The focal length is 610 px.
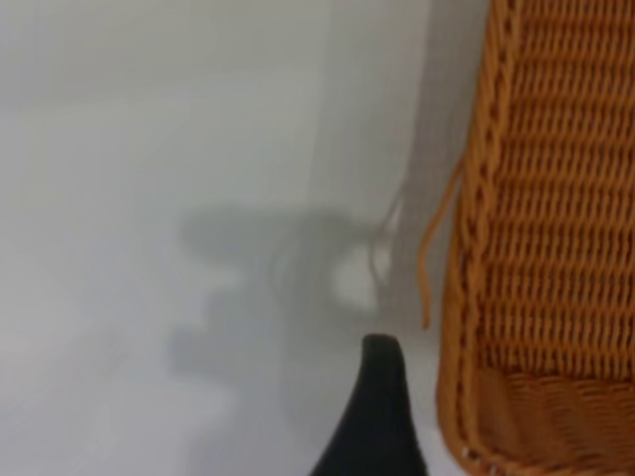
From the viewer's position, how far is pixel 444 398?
0.868ft

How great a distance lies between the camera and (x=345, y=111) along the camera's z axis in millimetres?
366

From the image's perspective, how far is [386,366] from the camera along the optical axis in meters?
0.113

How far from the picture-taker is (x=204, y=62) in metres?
0.364

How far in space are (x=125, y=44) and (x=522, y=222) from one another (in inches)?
9.98

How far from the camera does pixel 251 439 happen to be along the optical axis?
35.2 centimetres

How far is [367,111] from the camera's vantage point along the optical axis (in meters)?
0.366

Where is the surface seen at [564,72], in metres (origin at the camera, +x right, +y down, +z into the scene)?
(0.136, -0.098, 0.348)

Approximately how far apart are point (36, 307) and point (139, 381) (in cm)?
7.2

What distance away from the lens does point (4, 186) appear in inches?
13.93

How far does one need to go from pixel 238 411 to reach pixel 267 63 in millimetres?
206

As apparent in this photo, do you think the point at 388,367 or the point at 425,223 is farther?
the point at 425,223

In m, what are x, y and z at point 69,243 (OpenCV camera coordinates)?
(-0.147, -0.001, 0.353)

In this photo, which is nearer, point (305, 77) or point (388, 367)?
point (388, 367)

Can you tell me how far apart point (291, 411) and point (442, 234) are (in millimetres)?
137

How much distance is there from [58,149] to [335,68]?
0.557 ft

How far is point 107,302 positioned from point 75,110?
114 millimetres

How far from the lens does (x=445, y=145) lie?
36.7cm

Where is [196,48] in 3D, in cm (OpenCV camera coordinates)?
(-7.6, -11.8, 36.4)

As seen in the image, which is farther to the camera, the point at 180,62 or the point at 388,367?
the point at 180,62

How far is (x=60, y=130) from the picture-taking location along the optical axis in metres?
0.357
